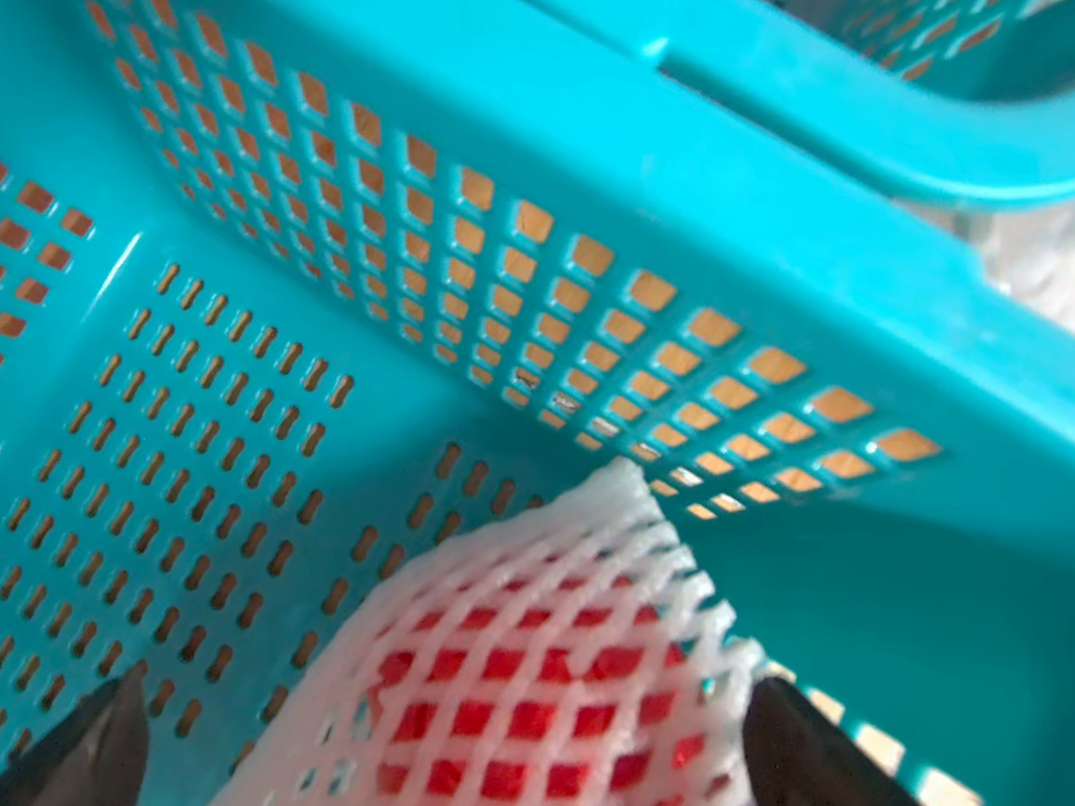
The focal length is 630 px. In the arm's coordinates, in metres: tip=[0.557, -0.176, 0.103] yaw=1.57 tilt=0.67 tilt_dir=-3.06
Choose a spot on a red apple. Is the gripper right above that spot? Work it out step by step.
Red apple: pixel (511, 724)
Where the gripper would land: (460, 666)
Offset right in the image: about 0.009 m
Offset up in the image: about -0.008 m
Image right, in the arm's axes = (cos(yaw), sin(yaw)) = (cos(1.57), sin(1.57)) = (0.001, 1.000)
Image up, in the arm's axes = (-sin(yaw), cos(yaw)) = (-1.000, 0.001)
Move = offset right * image right + offset up * image up = 0.009 * (0.001, 1.000) + (-0.008) * (-1.000, 0.001) = (0.008, 0.009) m
New position = tip + move = (0.557, -0.176) + (0.008, 0.009) = (0.565, -0.167) m
Length of the move = sqrt(0.008^2 + 0.009^2) = 0.012 m
Lined up (within 0.02 m)? 0.012 < 0.02, so yes
